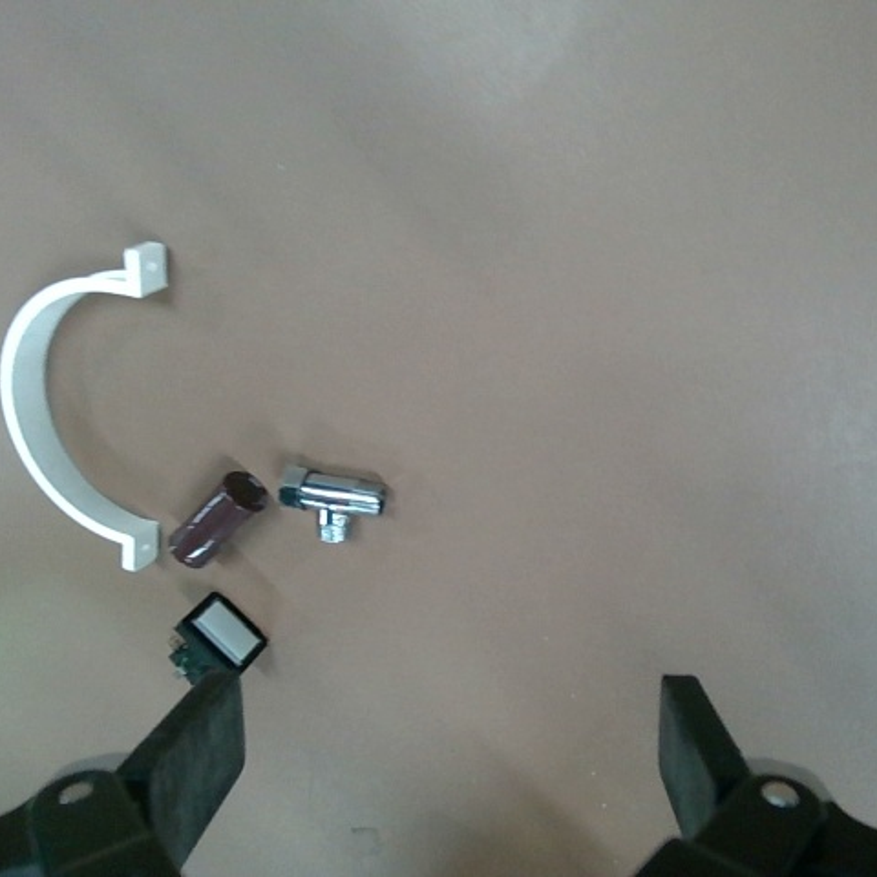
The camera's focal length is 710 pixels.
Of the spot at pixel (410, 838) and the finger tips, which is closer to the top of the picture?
the finger tips

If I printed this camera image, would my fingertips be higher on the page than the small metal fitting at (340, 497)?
no

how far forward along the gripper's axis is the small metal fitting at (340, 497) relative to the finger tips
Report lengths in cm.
23.5 centimeters

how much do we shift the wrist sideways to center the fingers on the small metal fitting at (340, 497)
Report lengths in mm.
left by 77 millimeters

